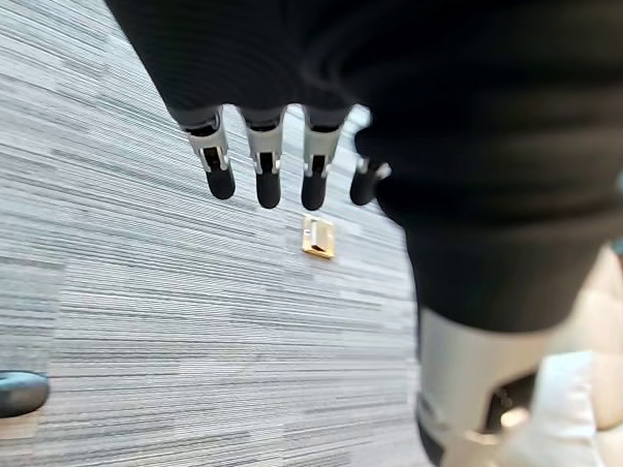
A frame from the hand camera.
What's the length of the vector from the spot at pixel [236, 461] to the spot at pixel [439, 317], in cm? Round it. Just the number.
74

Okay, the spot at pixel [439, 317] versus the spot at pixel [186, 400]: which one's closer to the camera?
spot at pixel [439, 317]

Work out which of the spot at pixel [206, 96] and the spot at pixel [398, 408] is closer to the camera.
spot at pixel [206, 96]

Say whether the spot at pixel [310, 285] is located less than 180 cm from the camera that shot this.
Yes.

